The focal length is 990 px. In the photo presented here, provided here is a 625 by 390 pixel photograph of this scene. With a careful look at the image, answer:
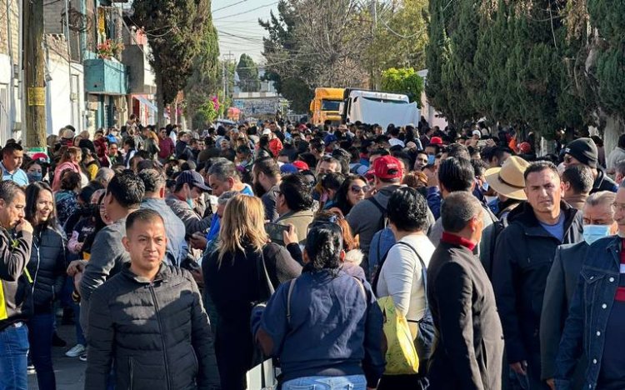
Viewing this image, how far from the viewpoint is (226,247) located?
19.2ft

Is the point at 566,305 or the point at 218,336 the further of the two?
the point at 218,336

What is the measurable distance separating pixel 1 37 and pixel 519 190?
15.7m

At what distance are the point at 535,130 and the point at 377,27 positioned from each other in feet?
120

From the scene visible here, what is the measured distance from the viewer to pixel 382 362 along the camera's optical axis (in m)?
4.95

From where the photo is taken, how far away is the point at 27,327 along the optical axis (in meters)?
6.36

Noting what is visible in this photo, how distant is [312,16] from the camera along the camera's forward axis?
6319 cm

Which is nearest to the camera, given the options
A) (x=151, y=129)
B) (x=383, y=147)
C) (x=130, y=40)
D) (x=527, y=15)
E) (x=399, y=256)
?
(x=399, y=256)

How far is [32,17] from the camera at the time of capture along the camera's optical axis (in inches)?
604

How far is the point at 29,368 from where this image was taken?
29.4ft

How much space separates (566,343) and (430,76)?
1179 inches

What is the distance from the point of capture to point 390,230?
20.1 feet

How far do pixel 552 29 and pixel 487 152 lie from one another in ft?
24.3

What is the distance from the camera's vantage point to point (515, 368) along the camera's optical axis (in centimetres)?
549

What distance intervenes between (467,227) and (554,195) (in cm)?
91

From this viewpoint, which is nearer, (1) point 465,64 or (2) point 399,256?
(2) point 399,256

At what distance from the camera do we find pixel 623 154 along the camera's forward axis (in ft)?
40.2

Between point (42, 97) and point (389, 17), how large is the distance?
4309 cm

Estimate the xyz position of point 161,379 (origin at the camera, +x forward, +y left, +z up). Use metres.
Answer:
(4.86, 0.74, -0.90)

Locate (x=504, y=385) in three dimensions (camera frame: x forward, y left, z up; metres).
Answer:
(5.66, -1.10, -1.09)

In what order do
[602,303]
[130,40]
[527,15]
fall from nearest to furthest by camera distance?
[602,303] < [527,15] < [130,40]

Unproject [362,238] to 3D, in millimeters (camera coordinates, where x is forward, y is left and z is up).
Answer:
(7637, -388, -337)

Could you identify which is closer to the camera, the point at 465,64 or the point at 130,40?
the point at 465,64
